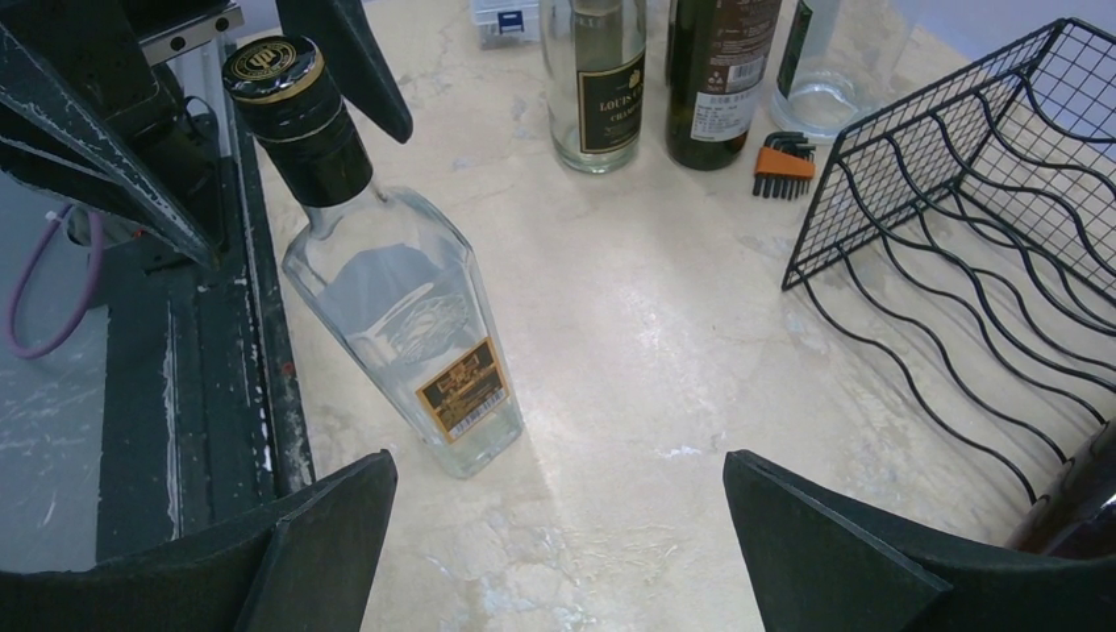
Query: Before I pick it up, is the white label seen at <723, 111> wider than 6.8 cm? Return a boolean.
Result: False
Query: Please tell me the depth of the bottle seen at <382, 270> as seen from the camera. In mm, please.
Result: About 214 mm.
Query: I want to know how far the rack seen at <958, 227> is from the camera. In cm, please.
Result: About 46.2 cm.
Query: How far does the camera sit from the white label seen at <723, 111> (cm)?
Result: About 45.7 cm.
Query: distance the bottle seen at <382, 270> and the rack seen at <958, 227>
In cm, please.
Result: About 46.5 cm.
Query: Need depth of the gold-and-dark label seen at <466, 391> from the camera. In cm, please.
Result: About 29.5 cm.
